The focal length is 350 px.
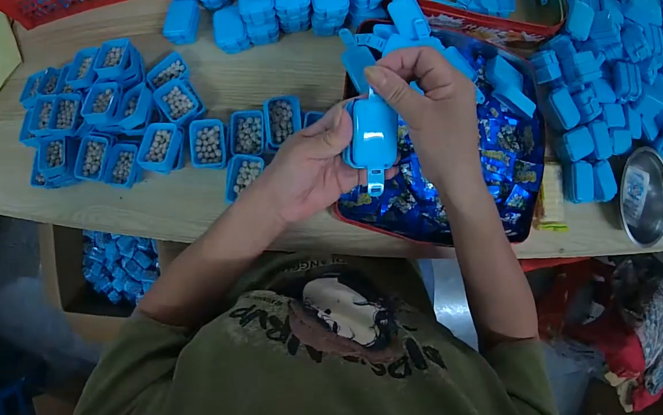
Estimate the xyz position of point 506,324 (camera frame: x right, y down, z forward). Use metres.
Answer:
(0.171, 0.116, 0.301)

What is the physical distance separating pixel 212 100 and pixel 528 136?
1.384ft

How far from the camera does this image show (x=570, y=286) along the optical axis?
3.282ft

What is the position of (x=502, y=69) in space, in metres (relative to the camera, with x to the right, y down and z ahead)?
(0.225, -0.177, 0.397)

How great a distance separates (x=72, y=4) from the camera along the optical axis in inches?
15.96

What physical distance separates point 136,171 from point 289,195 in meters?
0.23

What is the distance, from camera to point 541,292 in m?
1.09

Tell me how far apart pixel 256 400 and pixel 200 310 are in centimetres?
16.2

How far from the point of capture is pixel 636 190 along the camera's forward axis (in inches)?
17.53

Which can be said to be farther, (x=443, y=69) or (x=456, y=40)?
(x=456, y=40)

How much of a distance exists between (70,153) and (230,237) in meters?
0.28

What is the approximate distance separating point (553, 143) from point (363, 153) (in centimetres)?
34.2

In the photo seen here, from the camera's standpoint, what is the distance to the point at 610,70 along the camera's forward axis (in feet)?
1.39

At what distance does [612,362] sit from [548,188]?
65.7 centimetres

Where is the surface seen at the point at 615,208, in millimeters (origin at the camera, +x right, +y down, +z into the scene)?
(465, 9, 439)

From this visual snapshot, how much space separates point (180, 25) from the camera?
0.40m

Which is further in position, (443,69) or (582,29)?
(582,29)

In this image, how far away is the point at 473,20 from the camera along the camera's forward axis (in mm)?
408

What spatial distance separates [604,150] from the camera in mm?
414

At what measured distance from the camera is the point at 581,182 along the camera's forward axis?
0.41m
